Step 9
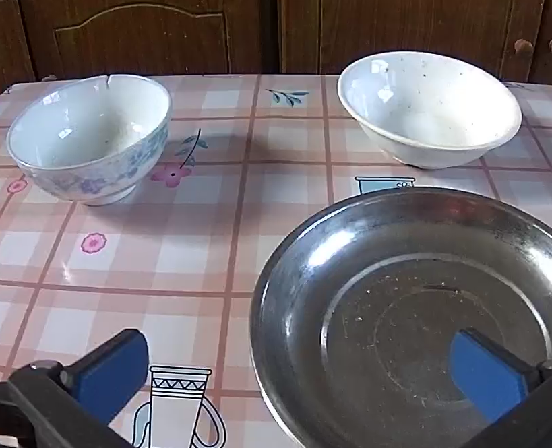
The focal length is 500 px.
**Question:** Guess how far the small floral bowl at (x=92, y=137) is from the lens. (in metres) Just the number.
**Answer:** 0.397

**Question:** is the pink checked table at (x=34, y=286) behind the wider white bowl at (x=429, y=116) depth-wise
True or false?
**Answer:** False

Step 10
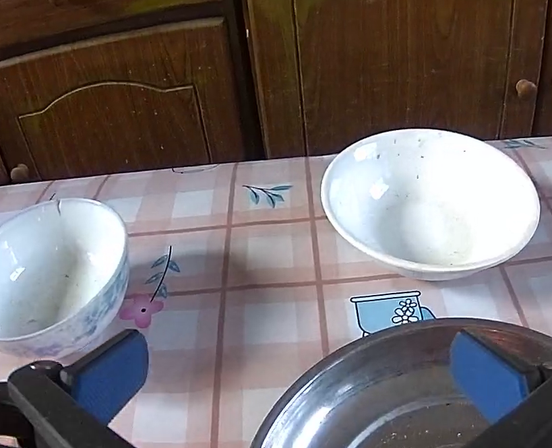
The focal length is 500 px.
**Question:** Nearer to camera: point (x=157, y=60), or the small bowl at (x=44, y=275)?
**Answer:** small bowl at (x=44, y=275)

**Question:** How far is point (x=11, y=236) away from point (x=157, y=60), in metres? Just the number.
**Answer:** 0.338

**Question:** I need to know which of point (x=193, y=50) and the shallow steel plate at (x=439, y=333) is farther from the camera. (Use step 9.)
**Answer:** point (x=193, y=50)

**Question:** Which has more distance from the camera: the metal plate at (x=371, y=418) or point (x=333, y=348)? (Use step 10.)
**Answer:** point (x=333, y=348)

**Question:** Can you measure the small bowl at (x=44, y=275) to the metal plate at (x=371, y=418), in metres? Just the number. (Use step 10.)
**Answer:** 0.249

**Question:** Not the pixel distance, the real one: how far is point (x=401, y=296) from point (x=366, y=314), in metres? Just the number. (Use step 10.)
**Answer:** 0.029

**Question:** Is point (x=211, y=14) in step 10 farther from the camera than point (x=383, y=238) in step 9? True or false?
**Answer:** True

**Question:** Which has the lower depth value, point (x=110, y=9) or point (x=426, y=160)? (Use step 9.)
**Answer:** point (x=426, y=160)

